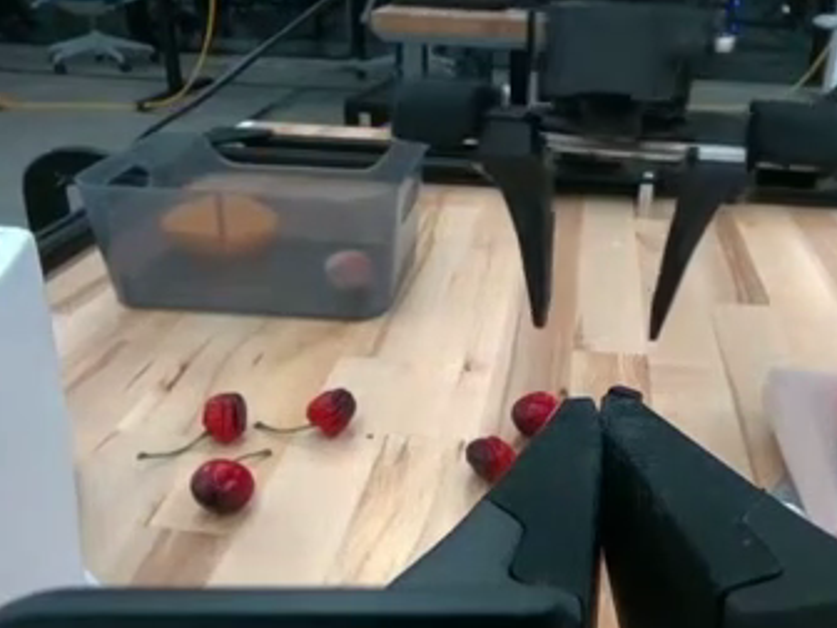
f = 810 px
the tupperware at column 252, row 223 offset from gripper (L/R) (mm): left 169
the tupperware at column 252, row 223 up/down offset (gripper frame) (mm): down 70
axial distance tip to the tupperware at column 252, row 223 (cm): 36.2
